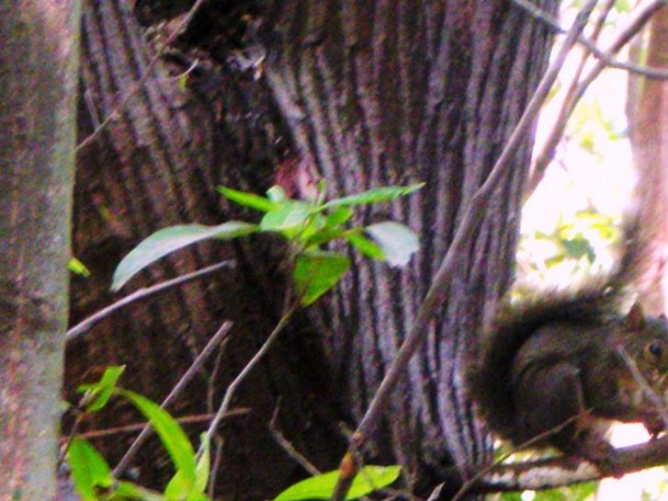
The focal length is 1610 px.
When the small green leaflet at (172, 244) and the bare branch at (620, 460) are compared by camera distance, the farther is the bare branch.
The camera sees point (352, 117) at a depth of 1.4 m.
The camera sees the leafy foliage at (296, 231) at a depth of 1.0 m.
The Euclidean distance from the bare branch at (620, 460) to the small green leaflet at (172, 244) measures 0.5 m.
